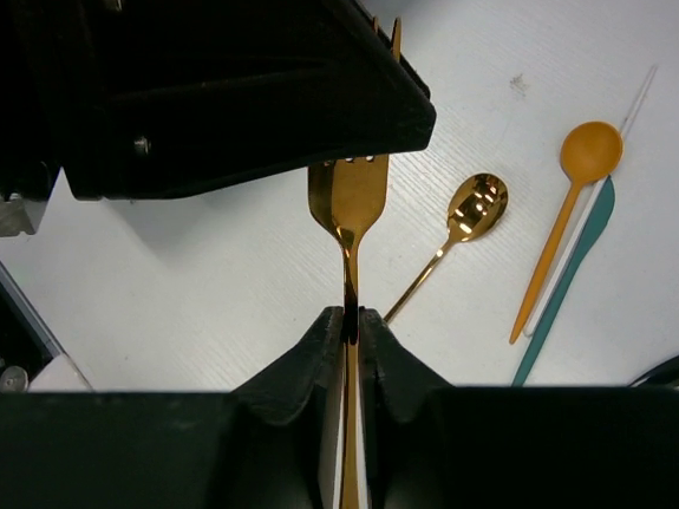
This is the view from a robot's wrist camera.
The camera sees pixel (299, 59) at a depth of 4 inches.
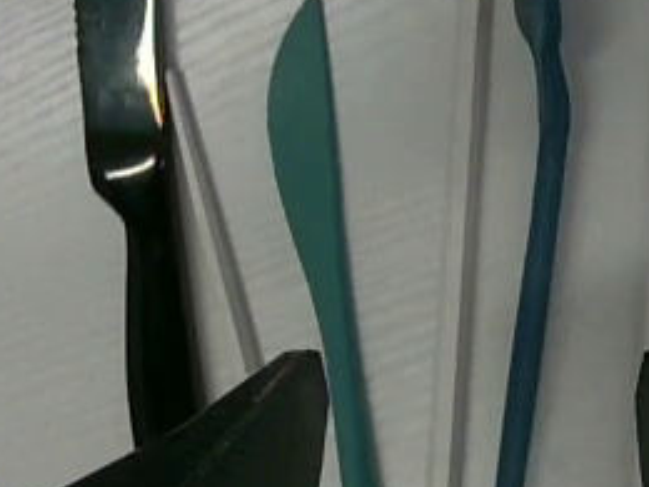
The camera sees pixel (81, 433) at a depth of 9 inches.
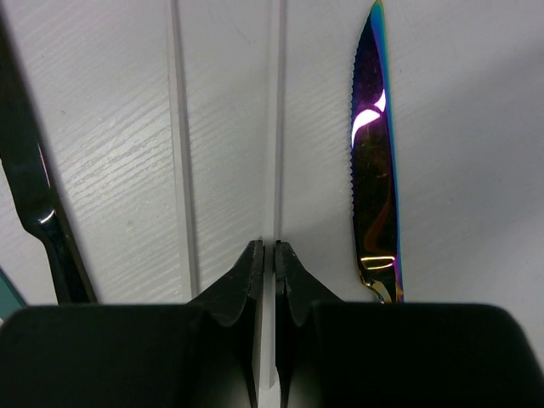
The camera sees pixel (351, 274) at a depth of 6 inches.
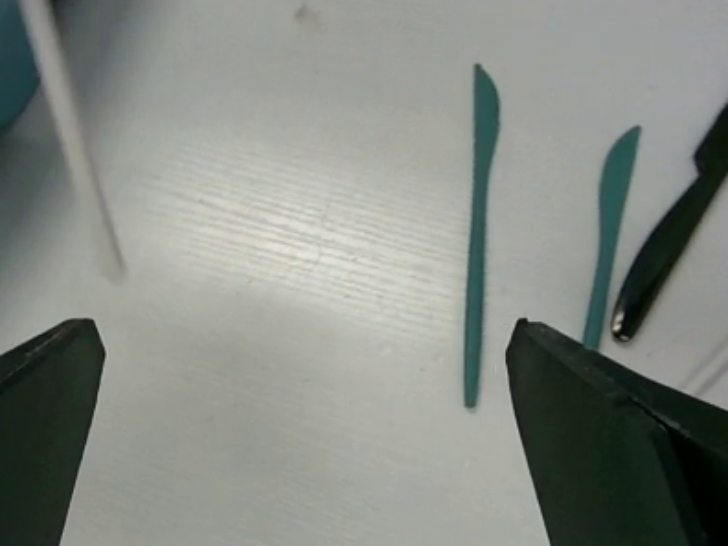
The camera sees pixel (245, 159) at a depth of 16 inches.
